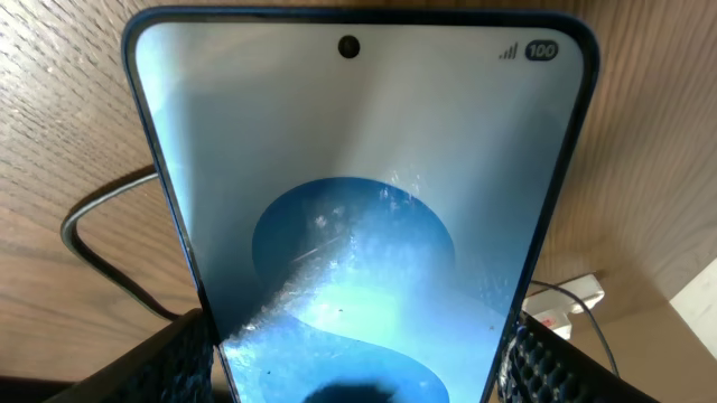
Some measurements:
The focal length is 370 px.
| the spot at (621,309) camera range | 27.5 inches |
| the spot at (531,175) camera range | 2.6 inches |
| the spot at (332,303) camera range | 3.2 inches |
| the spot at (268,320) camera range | 3.4 inches |
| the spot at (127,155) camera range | 6.2 inches |
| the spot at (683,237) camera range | 17.1 inches |
